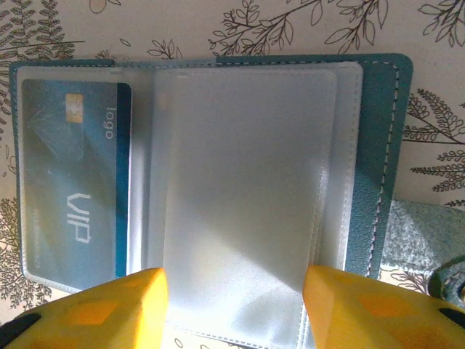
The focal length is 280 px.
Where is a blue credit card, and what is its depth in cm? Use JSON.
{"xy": [76, 123], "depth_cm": 10.9}
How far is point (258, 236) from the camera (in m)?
0.094
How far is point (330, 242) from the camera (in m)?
0.089
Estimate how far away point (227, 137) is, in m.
0.093
